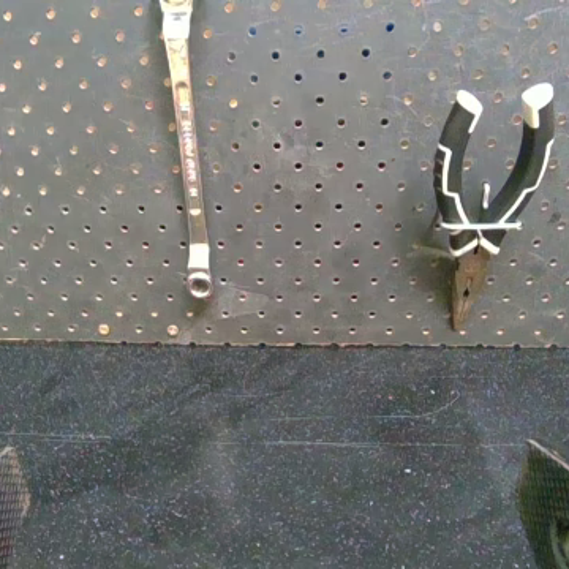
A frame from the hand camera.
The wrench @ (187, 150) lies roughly 253 mm from the fingertips.
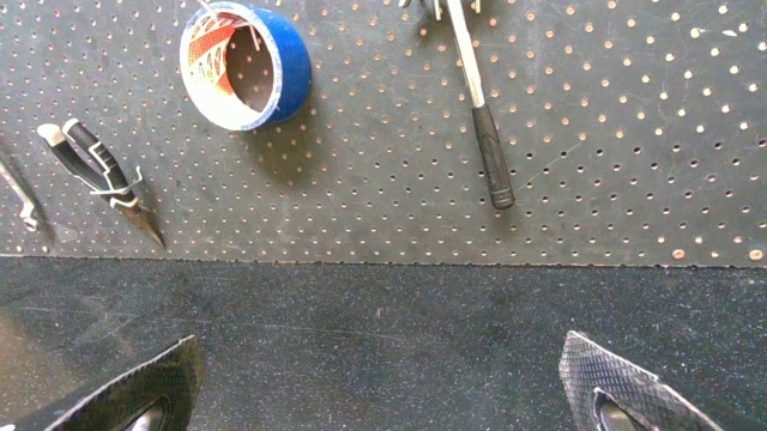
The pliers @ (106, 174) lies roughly 414 mm from the fingertips.
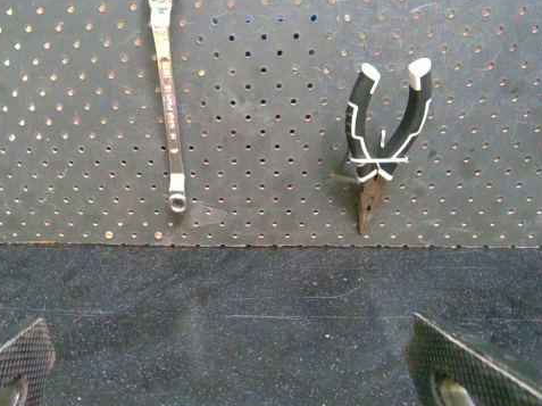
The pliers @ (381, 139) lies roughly 280 mm from the fingertips.
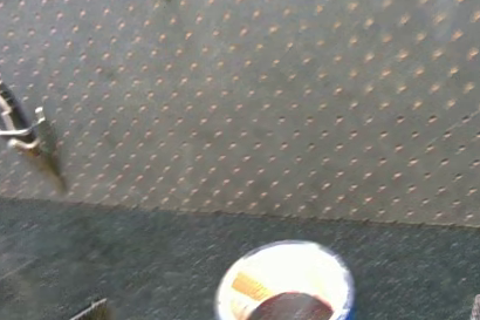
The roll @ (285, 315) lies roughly 206 mm from the fingertips.
